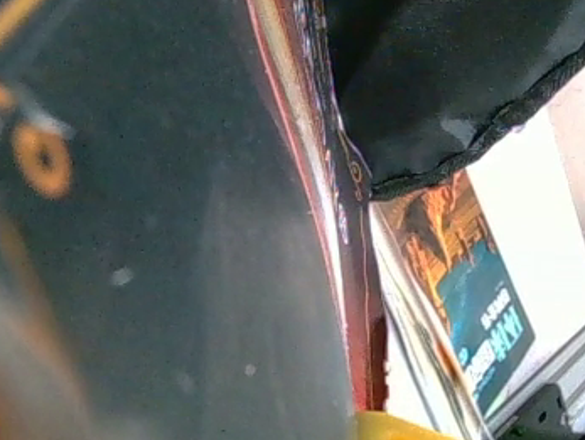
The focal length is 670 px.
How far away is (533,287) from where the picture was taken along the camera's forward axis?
0.61m

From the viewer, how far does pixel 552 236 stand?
65.4cm

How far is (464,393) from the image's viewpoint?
0.49m

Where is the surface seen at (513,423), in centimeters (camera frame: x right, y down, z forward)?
(17.7, 16.3, 52.9)

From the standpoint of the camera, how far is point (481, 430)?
49.7cm

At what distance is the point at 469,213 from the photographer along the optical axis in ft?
1.79

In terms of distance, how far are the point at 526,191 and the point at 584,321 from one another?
0.508 ft

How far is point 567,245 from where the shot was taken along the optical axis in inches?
26.56

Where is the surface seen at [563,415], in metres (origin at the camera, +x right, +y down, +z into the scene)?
(0.244, 0.176, 0.592)

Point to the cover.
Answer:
(110, 218)

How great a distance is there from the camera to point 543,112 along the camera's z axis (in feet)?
2.28

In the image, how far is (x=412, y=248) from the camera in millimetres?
470
